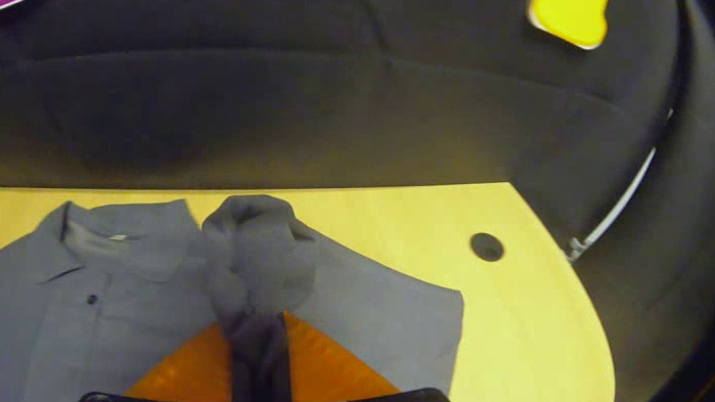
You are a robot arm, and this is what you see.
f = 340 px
**Question:** Is the point at x=82, y=41 or the point at x=94, y=219 the nearer one?
**Answer:** The point at x=82, y=41

**Question:** Of the point at x=358, y=211 and the point at x=145, y=345, is the latter farther from the camera? (Y/N)
**Answer:** N

**Question:** Give the depth of the point at x=165, y=396 relative to the camera.
**Answer:** 0.064 m

**Question:** Distance of the point at x=493, y=338 from the lens?
**Answer:** 0.323 m

**Question:** Between the point at x=83, y=52 and the point at x=358, y=211, what's the distance?
**Answer:** 0.389 m

**Question:** How far from the camera would you say the point at x=83, y=52 is?
**Answer:** 0.173 m

**Question:** dist the point at x=145, y=345 to the point at x=165, y=396?
**Answer:** 0.232 m

